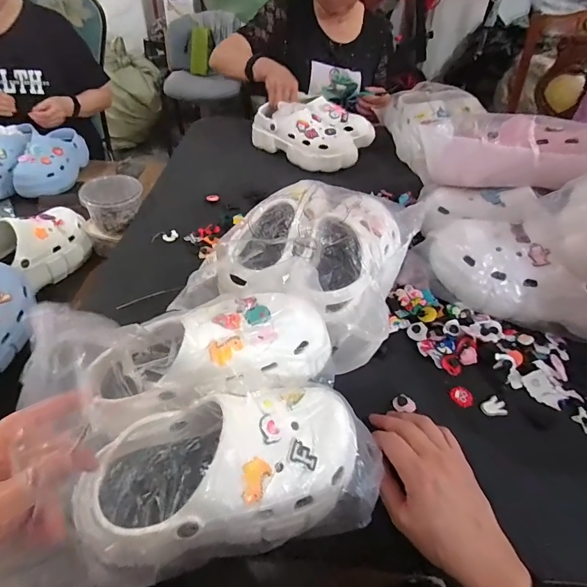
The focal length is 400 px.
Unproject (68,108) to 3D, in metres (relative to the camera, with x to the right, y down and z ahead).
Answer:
(-0.655, -0.537, 1.058)

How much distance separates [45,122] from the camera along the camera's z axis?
99.4cm

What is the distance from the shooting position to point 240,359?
1.251 ft

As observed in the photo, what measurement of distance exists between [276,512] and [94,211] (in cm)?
61.6

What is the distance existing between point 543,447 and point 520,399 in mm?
51

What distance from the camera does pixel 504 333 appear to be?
0.547 metres

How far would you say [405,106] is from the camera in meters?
0.945

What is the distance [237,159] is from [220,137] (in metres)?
0.152

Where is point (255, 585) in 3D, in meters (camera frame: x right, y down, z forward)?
(-0.048, 0.343, 0.517)

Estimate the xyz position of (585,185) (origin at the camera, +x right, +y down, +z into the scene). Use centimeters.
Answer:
(35.3, -13.4, 48.6)

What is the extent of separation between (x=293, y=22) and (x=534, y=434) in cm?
107.0

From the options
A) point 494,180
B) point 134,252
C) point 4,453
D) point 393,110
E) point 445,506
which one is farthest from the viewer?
point 393,110

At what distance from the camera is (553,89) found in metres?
1.604

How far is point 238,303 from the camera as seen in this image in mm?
423

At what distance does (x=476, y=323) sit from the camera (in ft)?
1.800

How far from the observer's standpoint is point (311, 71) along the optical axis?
1.066 m

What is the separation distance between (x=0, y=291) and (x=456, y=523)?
24.16 inches

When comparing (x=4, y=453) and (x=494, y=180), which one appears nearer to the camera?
(x=4, y=453)

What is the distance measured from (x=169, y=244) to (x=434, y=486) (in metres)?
0.512

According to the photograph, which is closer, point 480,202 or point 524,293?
point 524,293

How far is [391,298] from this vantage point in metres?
0.583

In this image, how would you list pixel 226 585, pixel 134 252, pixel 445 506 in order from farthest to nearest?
1. pixel 134 252
2. pixel 226 585
3. pixel 445 506

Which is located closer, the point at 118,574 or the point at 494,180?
the point at 118,574
